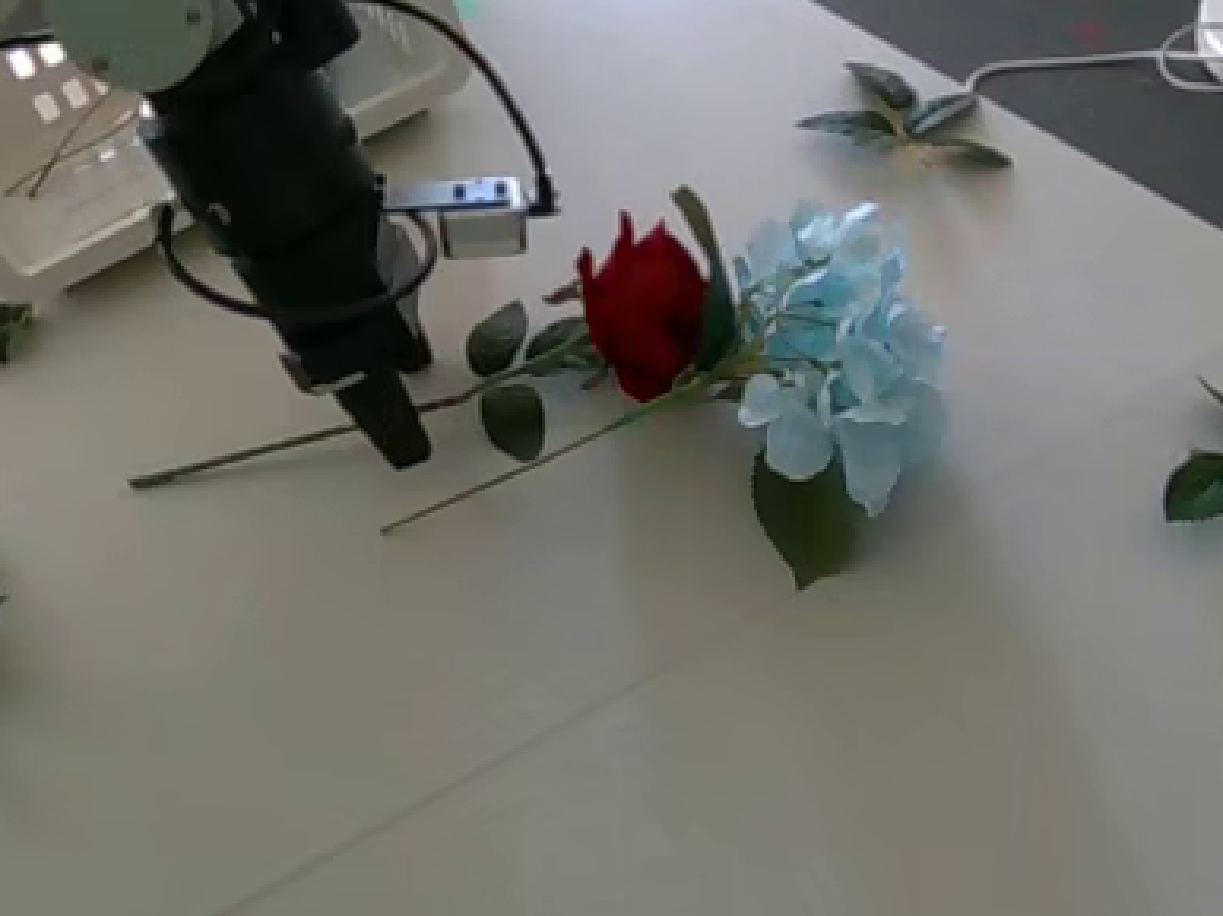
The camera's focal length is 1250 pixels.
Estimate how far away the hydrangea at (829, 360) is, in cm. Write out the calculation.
Actual size ≈ 8.1 cm
Edge pixels: (754, 362), (938, 358)
Size in pixels = √((938 − 754)² + (362 − 358)²) = 184 px
Depth = focal length × actual size ÷ size in pixels = 1250 × 8.1 ÷ 184 = 55.0 cm
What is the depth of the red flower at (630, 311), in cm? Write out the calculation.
Actual size ≈ 6.2 cm
Edge pixels: (592, 337), (698, 267)
Size in pixels = √((698 − 592)² + (337 − 267)²) = 127 px
Depth = focal length × actual size ÷ size in pixels = 1250 × 6.2 ÷ 127 = 61.0 cm
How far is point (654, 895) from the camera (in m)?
0.469
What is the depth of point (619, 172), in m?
0.793
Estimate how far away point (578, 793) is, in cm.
50.6
